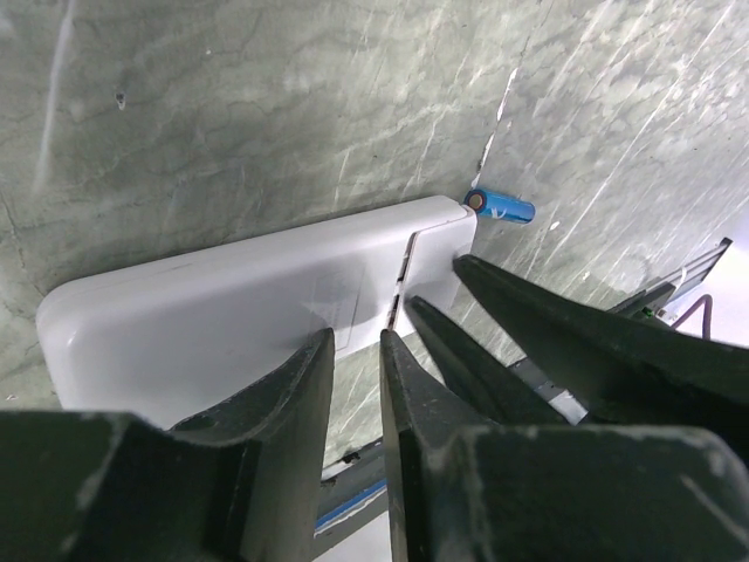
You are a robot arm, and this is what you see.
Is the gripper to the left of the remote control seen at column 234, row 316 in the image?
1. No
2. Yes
1.
